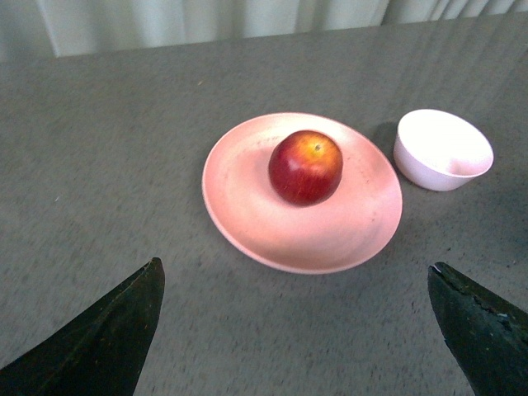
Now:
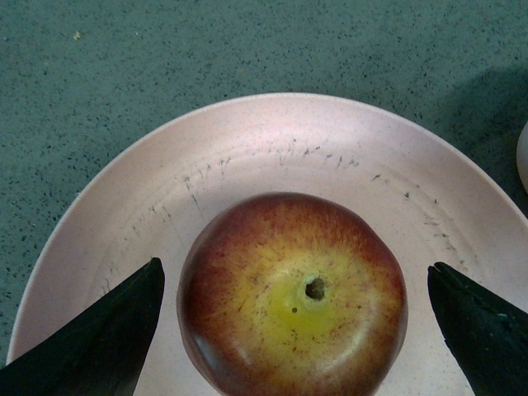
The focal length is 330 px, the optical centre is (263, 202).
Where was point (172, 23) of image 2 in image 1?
[245, 84]
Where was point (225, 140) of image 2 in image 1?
[275, 130]
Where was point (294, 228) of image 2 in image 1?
[312, 134]
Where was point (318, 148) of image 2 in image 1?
hidden
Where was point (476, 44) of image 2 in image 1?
[383, 111]
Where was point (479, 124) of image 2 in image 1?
[381, 140]
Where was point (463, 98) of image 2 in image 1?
[375, 130]
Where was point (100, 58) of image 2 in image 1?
[211, 93]
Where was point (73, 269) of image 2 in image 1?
[218, 162]
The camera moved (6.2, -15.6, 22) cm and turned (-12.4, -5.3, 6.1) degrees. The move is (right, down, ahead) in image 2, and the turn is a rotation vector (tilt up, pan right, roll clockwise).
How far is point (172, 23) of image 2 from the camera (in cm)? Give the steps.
In image 1: (245, 84)
Lens distortion: small
Without the rotation = (245, 84) rotated by (12.4, 5.3, -6.1) degrees = (257, -3)
Parallax in x = 257 - 172 = 85 px
Pixels from centre = 257 - 263 = -6 px
Depth = (focal length * move right - pixels from centre * move ahead) / parallax = (330 * 6.2 - (-6) * 22) / 85 = (2046 - (-132)) / 85 = 2178 / 85 = 25.6 cm
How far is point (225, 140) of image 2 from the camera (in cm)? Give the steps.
In image 1: (275, 130)
Lens distortion: small
Without the rotation = (275, 130) rotated by (12.4, 5.3, -6.1) degrees = (295, 47)
Parallax in y = 47 - 140 = -93 px
Pixels from centre = 47 - 202 = -155 px
Depth = (focal length * move down - pixels from centre * move ahead) / parallax = (330 * (-15.6) - (-155) * 22) / (-93) = (-5148 - (-3410)) / (-93) = -1738 / (-93) = 18.7 cm
